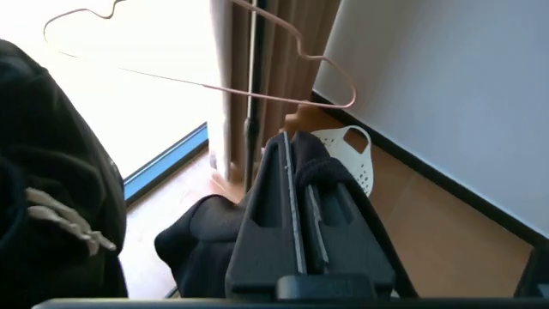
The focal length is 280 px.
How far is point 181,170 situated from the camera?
1480 mm

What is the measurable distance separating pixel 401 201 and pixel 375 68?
71.3 cm

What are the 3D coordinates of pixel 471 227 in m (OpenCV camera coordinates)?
(1.036, 0.363, 1.409)

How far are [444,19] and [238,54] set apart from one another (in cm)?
86.0

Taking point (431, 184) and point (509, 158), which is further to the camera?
point (431, 184)

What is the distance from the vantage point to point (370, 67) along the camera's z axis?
1.437 m

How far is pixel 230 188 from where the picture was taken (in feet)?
4.732

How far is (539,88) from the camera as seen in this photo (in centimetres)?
103.6

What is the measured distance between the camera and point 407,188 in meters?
1.527

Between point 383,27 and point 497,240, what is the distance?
3.952ft

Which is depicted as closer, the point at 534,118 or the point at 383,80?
the point at 534,118

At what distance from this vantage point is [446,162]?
1.451 m

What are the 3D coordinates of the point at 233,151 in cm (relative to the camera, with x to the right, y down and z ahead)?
(-17.9, -2.7, 137.2)

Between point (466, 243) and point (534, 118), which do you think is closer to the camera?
point (534, 118)

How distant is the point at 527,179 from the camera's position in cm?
123.5

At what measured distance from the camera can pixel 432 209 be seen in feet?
4.792

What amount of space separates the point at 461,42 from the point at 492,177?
2.221ft

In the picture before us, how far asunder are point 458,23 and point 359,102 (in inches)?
23.65

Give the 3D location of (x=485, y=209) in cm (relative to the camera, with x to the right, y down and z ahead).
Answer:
(112.4, 27.5, 143.0)

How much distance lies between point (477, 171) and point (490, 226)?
316 mm

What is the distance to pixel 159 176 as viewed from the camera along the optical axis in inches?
54.52
